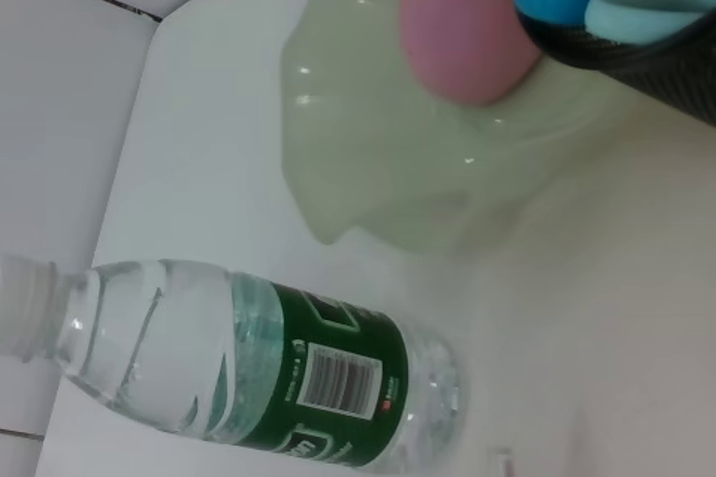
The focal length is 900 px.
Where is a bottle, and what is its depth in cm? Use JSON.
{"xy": [199, 350], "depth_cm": 29.8}
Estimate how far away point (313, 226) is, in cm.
36.7
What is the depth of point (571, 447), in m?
0.289
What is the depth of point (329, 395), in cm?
31.1
